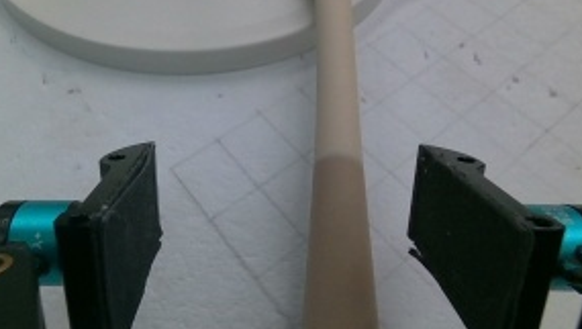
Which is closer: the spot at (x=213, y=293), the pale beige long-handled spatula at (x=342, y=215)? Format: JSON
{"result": "pale beige long-handled spatula at (x=342, y=215)"}
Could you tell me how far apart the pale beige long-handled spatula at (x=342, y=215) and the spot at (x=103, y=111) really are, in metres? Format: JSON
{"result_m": 0.107}
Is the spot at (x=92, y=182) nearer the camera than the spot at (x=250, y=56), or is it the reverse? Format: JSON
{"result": "spot at (x=92, y=182)"}
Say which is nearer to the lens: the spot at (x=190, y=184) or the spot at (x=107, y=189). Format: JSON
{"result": "spot at (x=107, y=189)"}
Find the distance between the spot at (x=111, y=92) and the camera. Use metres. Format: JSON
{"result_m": 0.168}
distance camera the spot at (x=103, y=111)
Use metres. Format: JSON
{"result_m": 0.164}
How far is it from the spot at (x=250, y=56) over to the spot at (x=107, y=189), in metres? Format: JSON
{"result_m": 0.111}
